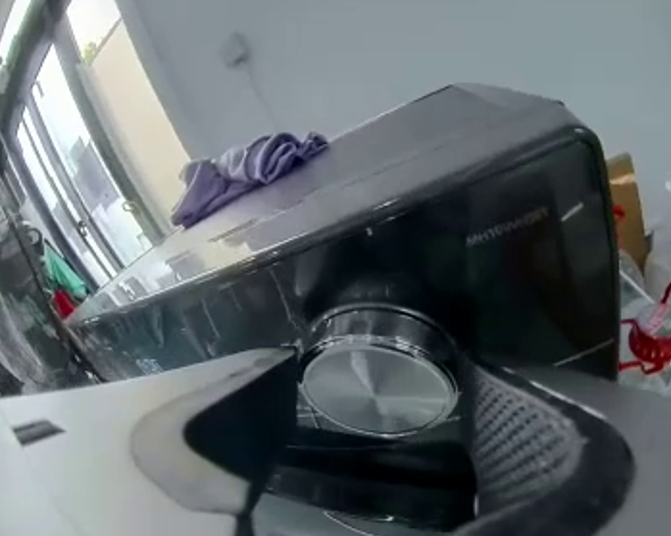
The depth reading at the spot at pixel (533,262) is 8 cm.
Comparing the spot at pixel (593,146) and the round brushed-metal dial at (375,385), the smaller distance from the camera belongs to the spot at pixel (593,146).
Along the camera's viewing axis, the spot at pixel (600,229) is 7 cm out.
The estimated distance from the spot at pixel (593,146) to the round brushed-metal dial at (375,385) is 11 cm.
